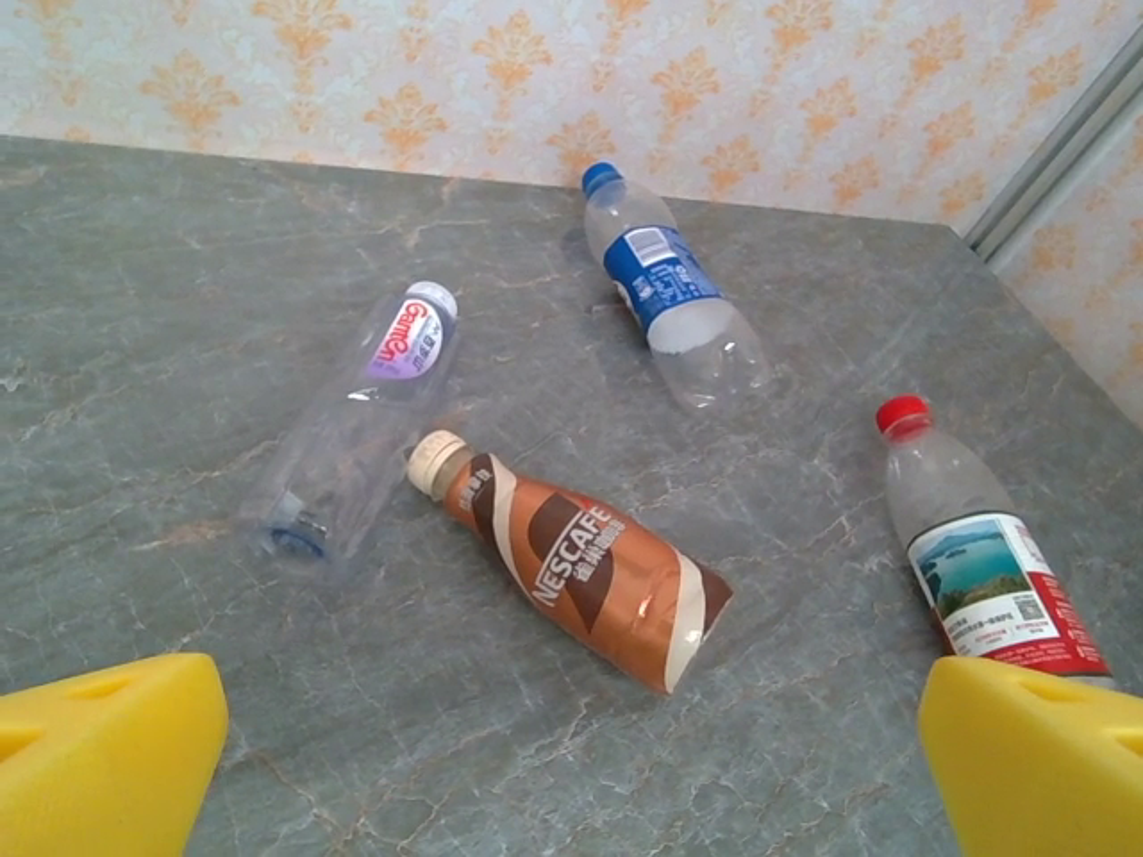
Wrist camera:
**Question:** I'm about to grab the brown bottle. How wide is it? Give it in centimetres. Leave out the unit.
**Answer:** 5.1

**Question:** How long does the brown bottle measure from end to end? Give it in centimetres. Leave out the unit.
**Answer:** 16.1

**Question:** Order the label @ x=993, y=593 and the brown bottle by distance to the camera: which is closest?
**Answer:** brown bottle

